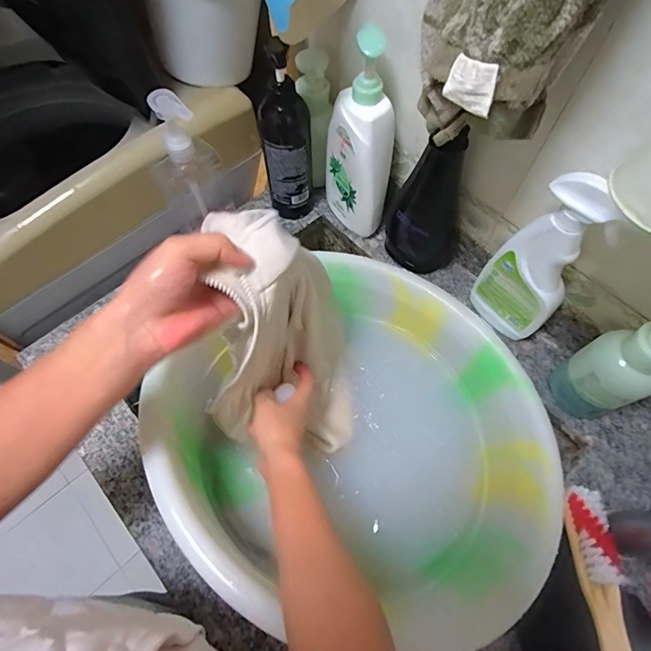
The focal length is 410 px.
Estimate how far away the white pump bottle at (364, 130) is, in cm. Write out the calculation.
Edges: (375, 25), (351, 231)
Real size ≈ 27.1 cm
Size in the image = √((375 − 351)² + (231 − 25)²) = 207 px
Distance from the camera = focal length × real size / size in the image = 410 × 27.1 / 207 = 53.7 cm
